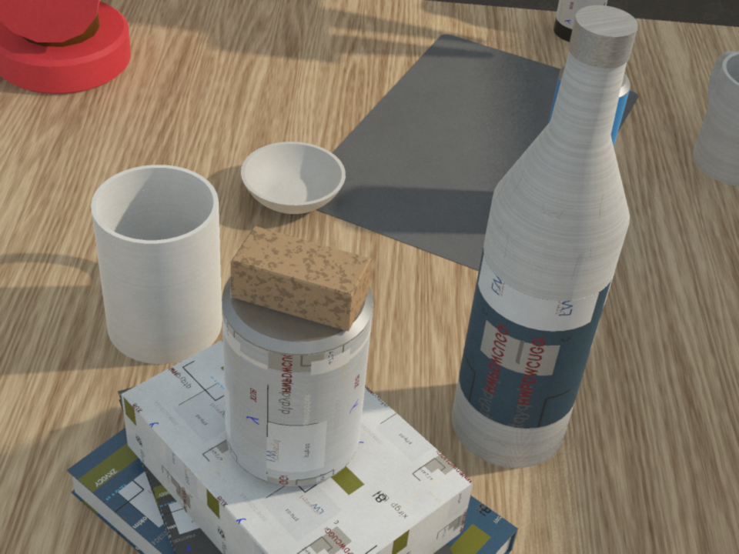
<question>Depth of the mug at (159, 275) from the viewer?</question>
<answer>About 0.683 meters from the camera.</answer>
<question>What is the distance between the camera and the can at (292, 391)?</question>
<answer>Depth: 0.518 meters.</answer>
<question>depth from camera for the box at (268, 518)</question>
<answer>I'd estimate 0.559 meters.</answer>
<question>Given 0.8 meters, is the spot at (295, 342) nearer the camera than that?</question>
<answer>yes</answer>
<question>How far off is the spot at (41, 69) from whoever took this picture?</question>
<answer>0.945 meters.</answer>
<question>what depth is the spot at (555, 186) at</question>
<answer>Roughly 0.559 meters from the viewpoint.</answer>
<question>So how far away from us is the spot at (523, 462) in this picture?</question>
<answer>It's roughly 0.692 meters from the lens.</answer>
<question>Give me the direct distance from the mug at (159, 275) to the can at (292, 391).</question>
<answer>Around 0.199 meters.</answer>
